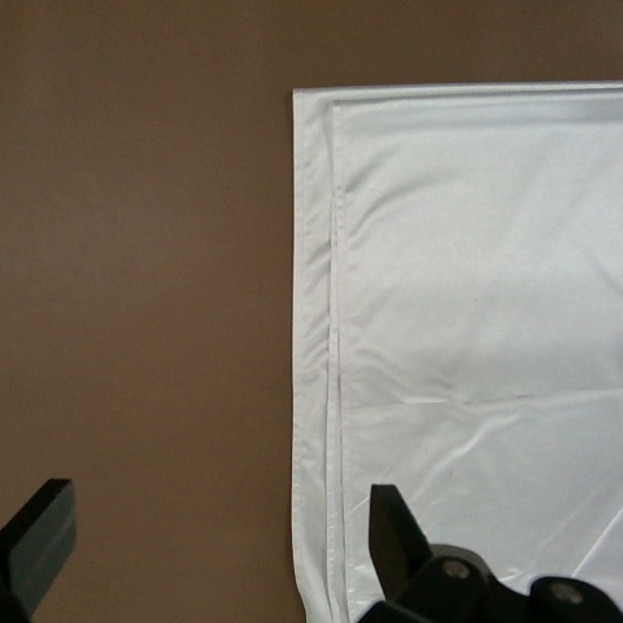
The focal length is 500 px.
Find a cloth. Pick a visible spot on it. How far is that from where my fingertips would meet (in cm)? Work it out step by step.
Where the fingertips would meet: pixel (223, 507), depth ≈ 16.4 cm
Cloth: pixel (479, 226), depth ≈ 58.1 cm
Ahead = object depth - fingertip depth = 58.1 - 16.4 = 41.7 cm
Right of the fingertips ≈ 27.1 cm
Down from the fingertips ≈ -16.7 cm
Straight-line distance = sqrt(ahead^2 + right^2 + down^2) = sqrt(41.7^2 + 27.1^2 + (-16.7)^2) = 52.5 cm
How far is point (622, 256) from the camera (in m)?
0.582
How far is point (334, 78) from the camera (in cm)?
56.7
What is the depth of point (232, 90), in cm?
57.0
